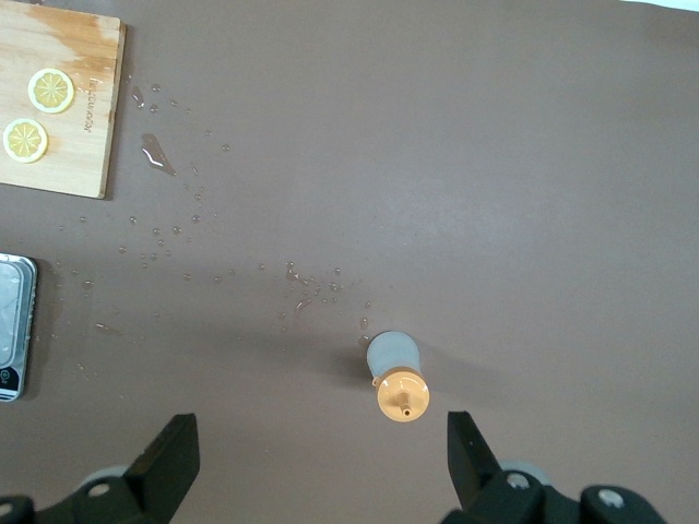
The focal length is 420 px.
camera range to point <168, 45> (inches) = 22
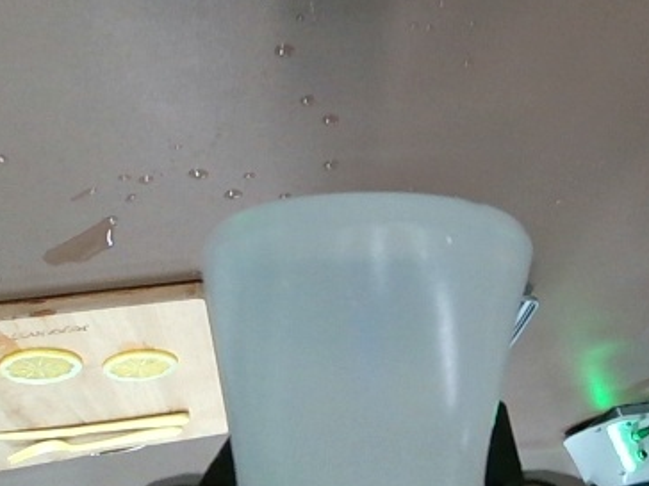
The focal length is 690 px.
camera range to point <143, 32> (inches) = 13
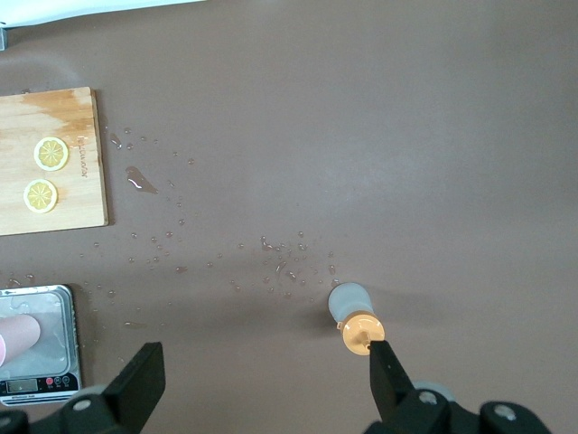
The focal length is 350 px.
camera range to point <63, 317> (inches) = 23
